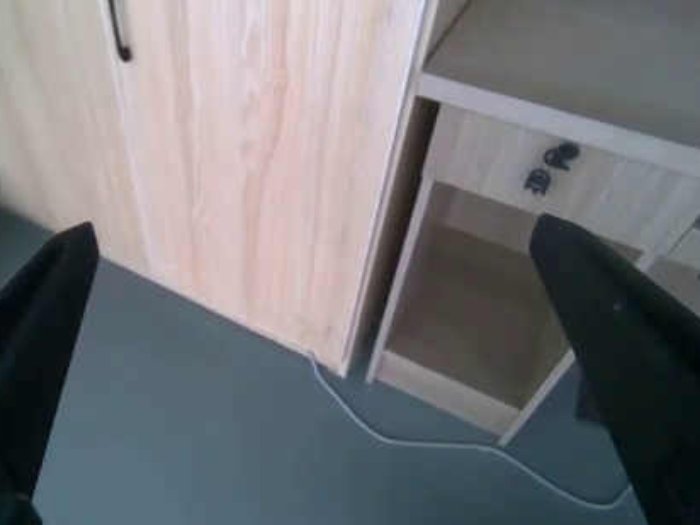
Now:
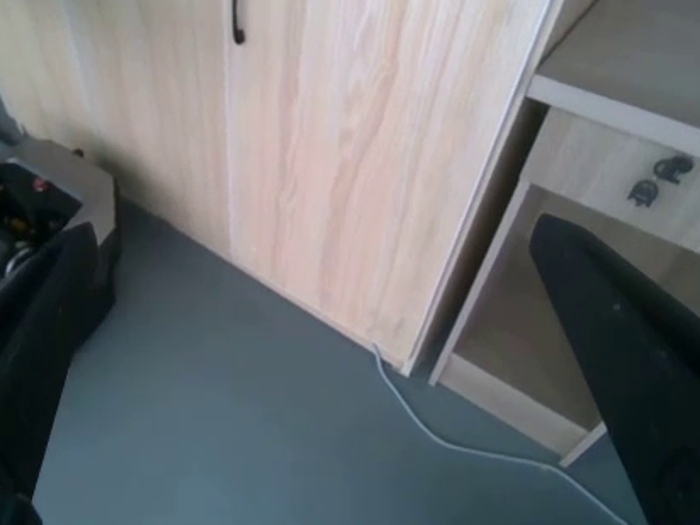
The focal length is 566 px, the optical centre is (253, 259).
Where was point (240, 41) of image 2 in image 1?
[126, 59]
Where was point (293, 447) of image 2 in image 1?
[235, 467]
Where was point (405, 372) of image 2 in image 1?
[341, 374]
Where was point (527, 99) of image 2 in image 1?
[418, 98]
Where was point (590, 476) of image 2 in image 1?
[527, 453]
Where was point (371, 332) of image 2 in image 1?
[302, 338]
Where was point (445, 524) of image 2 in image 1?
[394, 522]
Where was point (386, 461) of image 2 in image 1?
[330, 467]
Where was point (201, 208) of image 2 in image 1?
[115, 230]
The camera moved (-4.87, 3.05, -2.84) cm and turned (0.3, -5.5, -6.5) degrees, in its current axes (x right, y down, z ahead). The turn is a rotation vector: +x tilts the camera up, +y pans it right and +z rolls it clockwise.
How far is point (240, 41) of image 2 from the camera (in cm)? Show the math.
Same point in image 1: (126, 59)
Lens distortion: small
Without the rotation = (126, 59) rotated by (-0.3, 5.5, 6.5) degrees = (205, 55)
Parallax in x = 205 - 240 = -35 px
Pixels from centre = 205 - 253 = -48 px
Depth = (focal length × move right - pixels from centre × move ahead) / parallax = (566 × (-4.87) - (-48) × (-2.84)) / (-35) = (-2756.42 - 136.32) / (-35) = -2892.74 / (-35) = 82.6 cm
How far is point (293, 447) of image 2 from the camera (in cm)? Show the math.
Same point in image 1: (235, 467)
Lens distortion: small
Without the rotation = (235, 467) rotated by (-0.3, 5.5, 6.5) degrees = (266, 470)
Parallax in x = 266 - 293 = -27 px
Pixels from centre = 266 - 253 = 13 px
Depth = (focal length × move right - pixels from centre × move ahead) / parallax = (566 × (-4.87) - 13 × (-2.84)) / (-27) = (-2756.42 - (-36.92)) / (-27) = -2719.5 / (-27) = 100.7 cm
